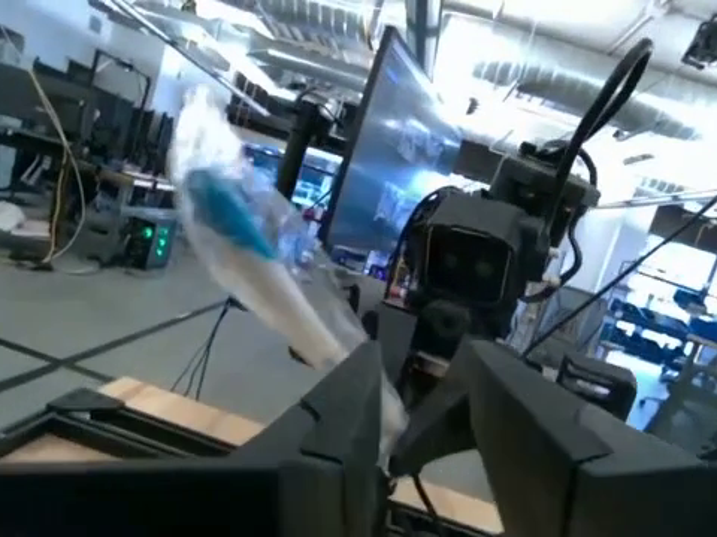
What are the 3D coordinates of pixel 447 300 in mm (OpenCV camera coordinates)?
(48, 17, 258)

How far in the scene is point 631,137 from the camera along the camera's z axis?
4246 millimetres

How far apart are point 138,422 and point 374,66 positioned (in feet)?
2.364

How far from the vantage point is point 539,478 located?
67 millimetres

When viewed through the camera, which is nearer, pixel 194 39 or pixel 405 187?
pixel 405 187

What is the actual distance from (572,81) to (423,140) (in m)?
3.425

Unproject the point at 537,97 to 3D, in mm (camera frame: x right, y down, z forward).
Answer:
(1602, -1533, 4269)

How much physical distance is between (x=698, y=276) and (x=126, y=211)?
5394mm

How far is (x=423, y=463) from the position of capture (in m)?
0.200

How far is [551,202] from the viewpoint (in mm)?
281

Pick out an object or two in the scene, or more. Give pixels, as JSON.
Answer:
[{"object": "blue grip", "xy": [247, 224]}]

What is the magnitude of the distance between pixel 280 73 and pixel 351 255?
479.9cm

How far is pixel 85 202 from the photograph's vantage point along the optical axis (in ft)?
14.118

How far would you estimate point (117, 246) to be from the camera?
450.6cm

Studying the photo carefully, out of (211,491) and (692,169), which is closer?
(211,491)

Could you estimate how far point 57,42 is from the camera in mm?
4994

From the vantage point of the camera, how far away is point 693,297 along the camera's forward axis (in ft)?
14.419
